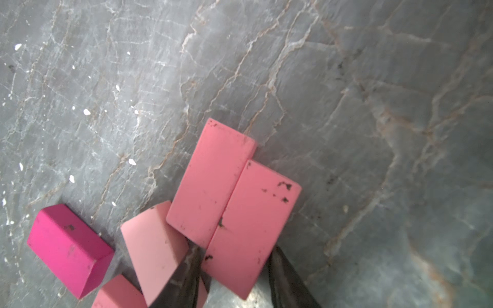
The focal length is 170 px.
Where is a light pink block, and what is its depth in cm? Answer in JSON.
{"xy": [156, 244], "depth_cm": 9.6}
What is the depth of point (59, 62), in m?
0.141
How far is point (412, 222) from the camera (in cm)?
8.0
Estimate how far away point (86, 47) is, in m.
0.133
